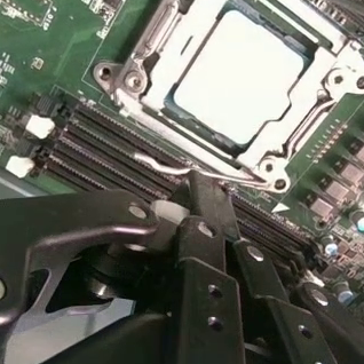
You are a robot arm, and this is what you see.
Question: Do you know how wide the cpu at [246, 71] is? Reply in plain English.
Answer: Just about 4.4 centimeters.

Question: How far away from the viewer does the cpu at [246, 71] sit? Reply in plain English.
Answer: 18.4 centimeters from the camera.

